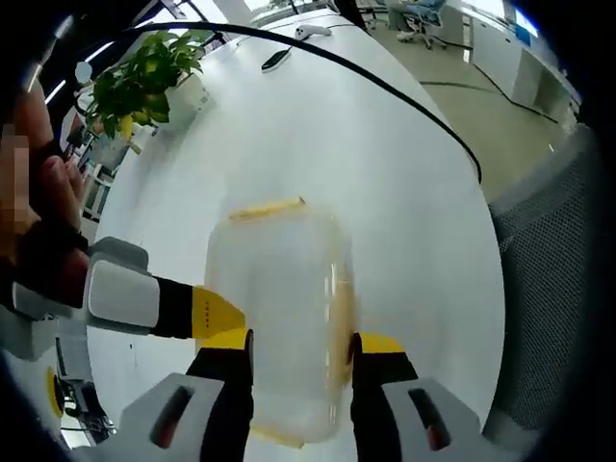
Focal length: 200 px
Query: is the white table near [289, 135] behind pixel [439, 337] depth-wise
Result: yes
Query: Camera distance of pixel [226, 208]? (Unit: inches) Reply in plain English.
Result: Pixel [226, 208] sits about 10.3 inches away.
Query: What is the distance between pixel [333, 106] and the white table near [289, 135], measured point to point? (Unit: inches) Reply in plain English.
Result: They're about 3.3 inches apart.
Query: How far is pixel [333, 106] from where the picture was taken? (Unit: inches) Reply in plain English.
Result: It's about 10.3 inches away.
